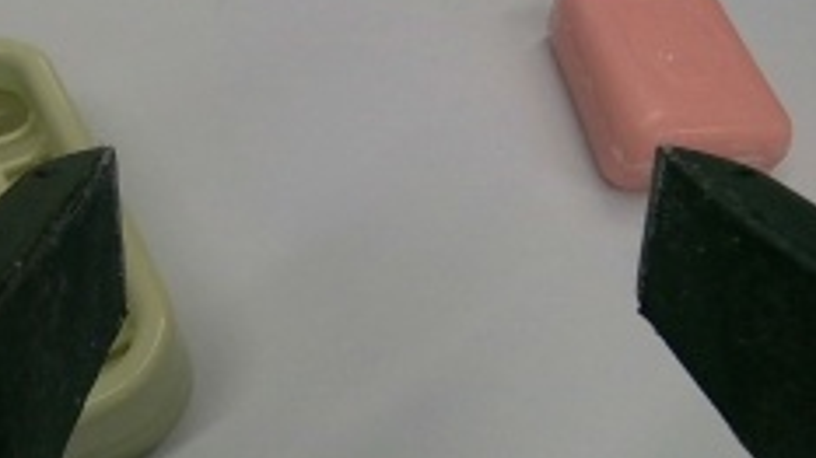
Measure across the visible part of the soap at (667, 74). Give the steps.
True size ≈ 5.4 cm
Edge pixels: (576, 111), (742, 45)
Size in pixels = √((742 - 576)² + (111 - 45)²) = 179 px
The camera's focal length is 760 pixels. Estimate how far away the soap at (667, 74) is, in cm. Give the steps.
Distance = focal length · true size / size in pixels = 760 · 5.4 / 179 = 22.9 cm
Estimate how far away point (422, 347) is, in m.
0.201
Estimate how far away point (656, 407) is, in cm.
19.4
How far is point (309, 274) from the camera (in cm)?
21.4
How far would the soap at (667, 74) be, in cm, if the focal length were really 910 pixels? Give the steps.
Distance = focal length · true size / size in pixels = 910 · 5.4 / 179 = 27.5 cm
